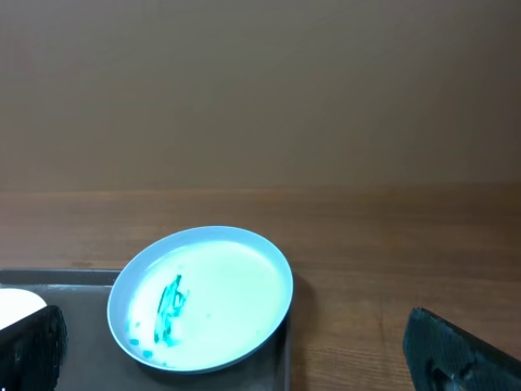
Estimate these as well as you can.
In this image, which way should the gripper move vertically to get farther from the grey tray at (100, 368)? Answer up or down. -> up
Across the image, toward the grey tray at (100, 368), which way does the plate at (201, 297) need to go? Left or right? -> left
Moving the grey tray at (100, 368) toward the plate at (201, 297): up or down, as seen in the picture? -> up
